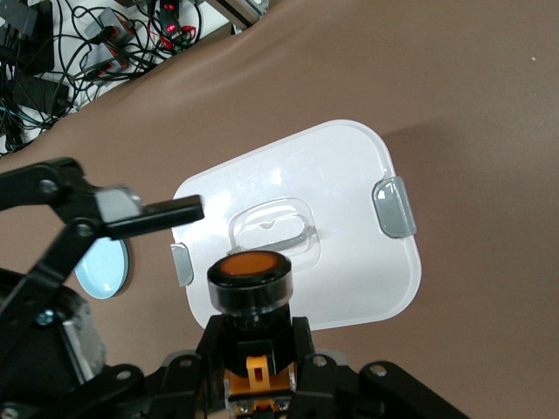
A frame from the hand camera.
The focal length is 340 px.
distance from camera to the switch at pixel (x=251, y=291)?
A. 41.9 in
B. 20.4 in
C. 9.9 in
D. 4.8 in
D

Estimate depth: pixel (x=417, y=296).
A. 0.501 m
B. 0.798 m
A

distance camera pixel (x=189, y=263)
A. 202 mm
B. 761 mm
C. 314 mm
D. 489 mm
D

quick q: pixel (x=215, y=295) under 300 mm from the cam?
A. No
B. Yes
B

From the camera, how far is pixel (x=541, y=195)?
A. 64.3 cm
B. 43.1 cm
B

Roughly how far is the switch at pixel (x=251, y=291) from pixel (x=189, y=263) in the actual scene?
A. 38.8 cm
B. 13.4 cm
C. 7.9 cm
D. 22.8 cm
A

